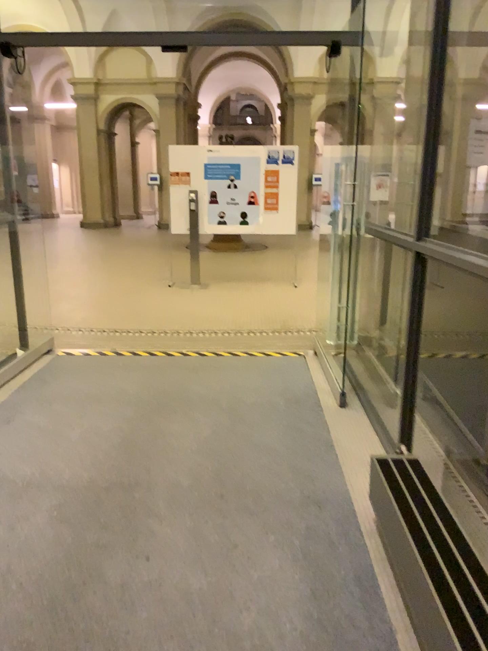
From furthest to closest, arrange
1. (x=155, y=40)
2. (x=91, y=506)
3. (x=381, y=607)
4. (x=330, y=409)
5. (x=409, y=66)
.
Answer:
1. (x=155, y=40)
2. (x=409, y=66)
3. (x=330, y=409)
4. (x=91, y=506)
5. (x=381, y=607)

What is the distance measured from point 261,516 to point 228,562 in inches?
12.7

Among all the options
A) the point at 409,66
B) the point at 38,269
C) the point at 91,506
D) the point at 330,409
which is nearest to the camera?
the point at 91,506

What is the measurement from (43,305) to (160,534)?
321cm

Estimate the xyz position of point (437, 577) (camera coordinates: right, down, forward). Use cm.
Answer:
(57, 76, 158)

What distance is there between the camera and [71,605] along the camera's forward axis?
71.9 inches

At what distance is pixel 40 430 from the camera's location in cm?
317

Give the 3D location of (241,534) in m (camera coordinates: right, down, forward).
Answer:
(-0.01, 0.89, 2.21)

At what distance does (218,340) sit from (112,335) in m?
0.99

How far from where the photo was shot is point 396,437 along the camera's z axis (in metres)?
2.71

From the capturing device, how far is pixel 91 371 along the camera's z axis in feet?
13.8

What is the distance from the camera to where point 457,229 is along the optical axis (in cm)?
356

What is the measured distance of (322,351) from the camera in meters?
4.65

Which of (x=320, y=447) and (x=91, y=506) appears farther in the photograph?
(x=320, y=447)

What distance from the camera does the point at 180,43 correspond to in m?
4.05

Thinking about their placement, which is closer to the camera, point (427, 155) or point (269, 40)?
point (427, 155)

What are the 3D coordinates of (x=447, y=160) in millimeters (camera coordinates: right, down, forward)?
(1363, -1054, 3590)

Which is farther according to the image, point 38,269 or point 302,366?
point 38,269

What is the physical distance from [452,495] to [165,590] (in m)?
1.30

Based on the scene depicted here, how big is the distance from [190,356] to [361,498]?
2.38 metres

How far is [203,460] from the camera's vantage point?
2.81m

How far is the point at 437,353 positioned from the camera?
4613 millimetres

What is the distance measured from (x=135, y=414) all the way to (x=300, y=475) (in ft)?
4.00
